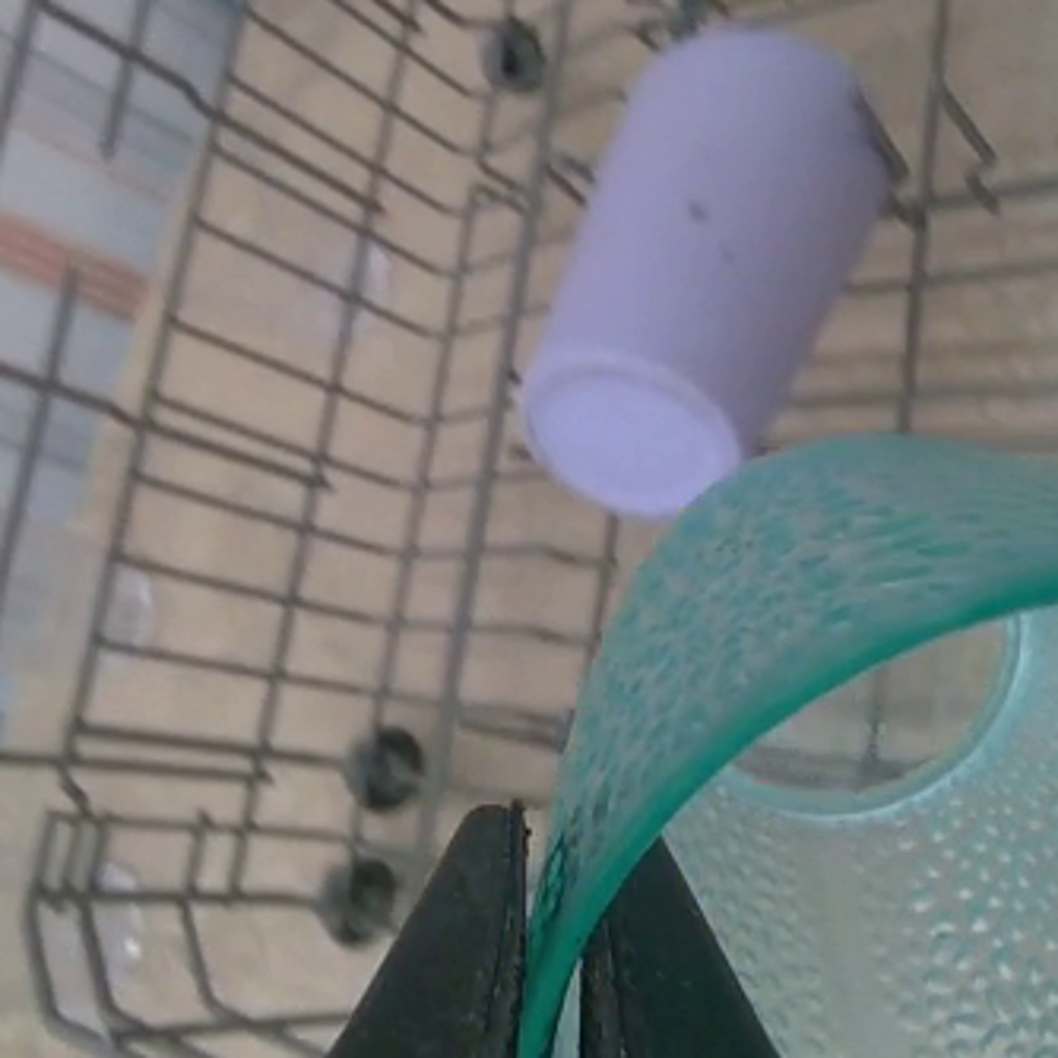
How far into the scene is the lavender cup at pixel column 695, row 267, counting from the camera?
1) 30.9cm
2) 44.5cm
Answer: 1
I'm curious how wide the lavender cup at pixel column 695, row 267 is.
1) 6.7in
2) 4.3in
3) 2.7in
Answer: 3
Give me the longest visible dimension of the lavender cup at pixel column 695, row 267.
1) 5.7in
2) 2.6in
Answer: 1
